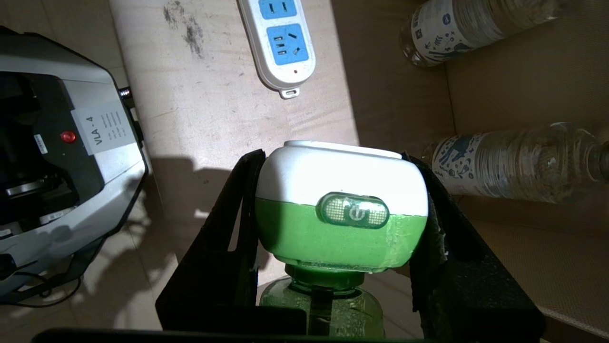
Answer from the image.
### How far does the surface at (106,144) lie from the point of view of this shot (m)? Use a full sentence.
From the viewpoint of this photo, the surface at (106,144) is 0.684 metres away.

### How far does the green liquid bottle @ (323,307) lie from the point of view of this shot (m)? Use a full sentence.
From the viewpoint of this photo, the green liquid bottle @ (323,307) is 0.079 metres away.

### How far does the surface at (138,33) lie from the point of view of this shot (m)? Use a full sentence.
From the viewpoint of this photo, the surface at (138,33) is 0.258 metres away.

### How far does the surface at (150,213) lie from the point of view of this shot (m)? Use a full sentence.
From the viewpoint of this photo, the surface at (150,213) is 0.921 metres away.

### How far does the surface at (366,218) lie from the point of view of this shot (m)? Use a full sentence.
From the viewpoint of this photo, the surface at (366,218) is 0.074 metres away.

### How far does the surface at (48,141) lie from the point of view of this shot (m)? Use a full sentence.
From the viewpoint of this photo, the surface at (48,141) is 0.646 metres away.

